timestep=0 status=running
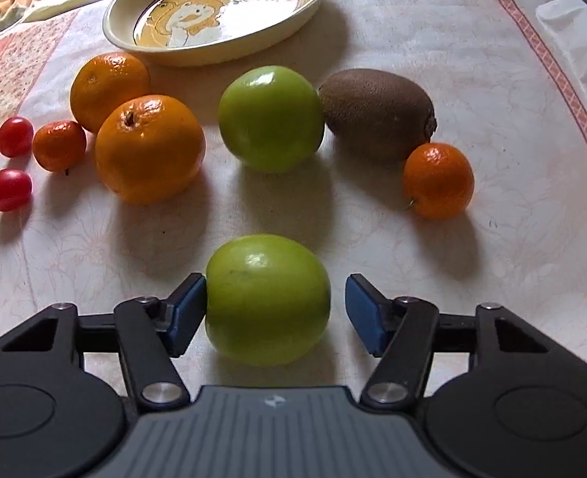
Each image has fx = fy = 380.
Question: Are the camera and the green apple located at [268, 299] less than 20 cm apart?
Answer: Yes

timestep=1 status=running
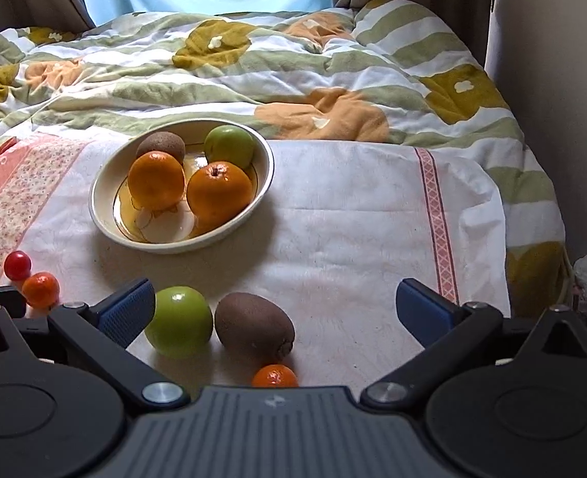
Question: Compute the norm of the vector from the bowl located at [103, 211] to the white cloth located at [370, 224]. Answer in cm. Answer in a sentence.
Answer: The vector from the bowl located at [103, 211] to the white cloth located at [370, 224] has a length of 27.8 cm.

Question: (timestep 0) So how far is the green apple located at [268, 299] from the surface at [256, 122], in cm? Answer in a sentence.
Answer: The actual distance between the green apple located at [268, 299] and the surface at [256, 122] is close to 9.8 cm.

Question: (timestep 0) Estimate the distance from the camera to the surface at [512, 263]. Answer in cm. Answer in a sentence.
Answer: The surface at [512, 263] lies at roughly 17.4 cm from the camera.

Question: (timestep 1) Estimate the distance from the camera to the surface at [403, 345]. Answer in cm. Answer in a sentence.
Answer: Looking through the camera, the surface at [403, 345] is about 29.2 cm away.

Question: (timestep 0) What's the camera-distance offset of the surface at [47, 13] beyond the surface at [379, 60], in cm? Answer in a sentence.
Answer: Subtracting the depth of the surface at [379, 60] from that of the surface at [47, 13] gives 45.6 cm.

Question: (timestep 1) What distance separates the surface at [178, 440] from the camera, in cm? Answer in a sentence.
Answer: The estimated depth of the surface at [178, 440] from the camera is 4.9 cm.

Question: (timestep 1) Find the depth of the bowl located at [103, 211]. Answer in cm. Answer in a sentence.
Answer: In camera coordinates, the bowl located at [103, 211] has a depth of 37.2 cm.

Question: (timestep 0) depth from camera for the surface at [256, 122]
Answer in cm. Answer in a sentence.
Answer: Relative to the camera, the surface at [256, 122] sits at a depth of 18.0 cm.

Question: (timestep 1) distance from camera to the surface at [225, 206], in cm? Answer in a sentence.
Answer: The surface at [225, 206] appears at a camera distance of 34.4 cm.

